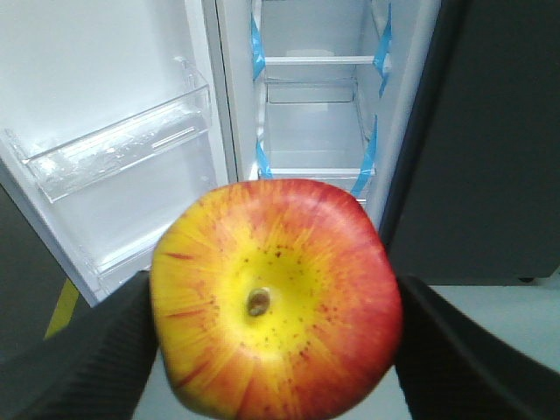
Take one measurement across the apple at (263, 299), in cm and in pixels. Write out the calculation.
True span ≈ 6.0 cm
Endpoints: (152, 299), (400, 299)
Apparent span = 400 - 152 = 248 px
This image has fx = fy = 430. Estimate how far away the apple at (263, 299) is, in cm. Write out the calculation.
Depth = focal length · true span / apparent span = 430 · 6.0 / 248 = 10.4 cm
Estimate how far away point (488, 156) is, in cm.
87.4
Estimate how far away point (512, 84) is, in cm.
74.7
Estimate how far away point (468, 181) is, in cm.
93.1
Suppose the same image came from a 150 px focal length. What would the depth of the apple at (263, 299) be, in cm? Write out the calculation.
Depth = focal length · true span / apparent span = 150 · 6.0 / 248 = 3.6 cm
